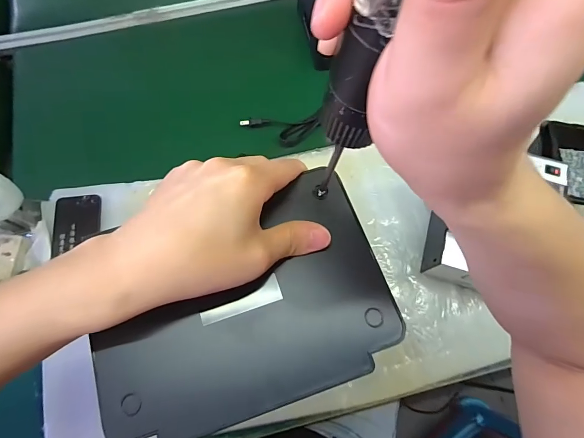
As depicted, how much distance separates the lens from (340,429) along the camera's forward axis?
627 mm

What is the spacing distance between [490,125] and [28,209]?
0.690 metres

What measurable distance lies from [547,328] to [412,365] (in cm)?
35.6

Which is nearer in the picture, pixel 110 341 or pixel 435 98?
pixel 435 98

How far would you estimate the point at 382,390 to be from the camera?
549mm

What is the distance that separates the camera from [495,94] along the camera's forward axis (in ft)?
0.316

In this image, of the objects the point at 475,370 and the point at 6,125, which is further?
the point at 6,125

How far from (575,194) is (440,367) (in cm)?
36.2

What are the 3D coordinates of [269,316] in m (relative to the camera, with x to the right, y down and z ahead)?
(-0.015, 0.063, 0.232)

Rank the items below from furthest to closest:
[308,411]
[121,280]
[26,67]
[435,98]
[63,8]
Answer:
1. [63,8]
2. [26,67]
3. [308,411]
4. [121,280]
5. [435,98]

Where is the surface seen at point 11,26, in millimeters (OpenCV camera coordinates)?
(-670, -460, 805)

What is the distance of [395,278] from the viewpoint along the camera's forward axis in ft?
1.968

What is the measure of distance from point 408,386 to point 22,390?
0.570m

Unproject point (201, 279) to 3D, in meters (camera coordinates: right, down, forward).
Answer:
(-0.050, 0.033, 0.192)

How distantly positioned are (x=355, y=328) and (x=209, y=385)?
9.8 centimetres

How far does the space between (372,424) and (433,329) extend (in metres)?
0.208

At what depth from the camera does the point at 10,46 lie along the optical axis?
0.754 m

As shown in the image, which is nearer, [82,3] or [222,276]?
[222,276]

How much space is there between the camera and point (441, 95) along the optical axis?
0.322 ft

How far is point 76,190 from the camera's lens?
25.50 inches

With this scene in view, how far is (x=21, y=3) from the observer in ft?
2.720

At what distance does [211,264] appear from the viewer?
0.192 meters

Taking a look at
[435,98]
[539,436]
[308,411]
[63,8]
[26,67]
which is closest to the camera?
[435,98]
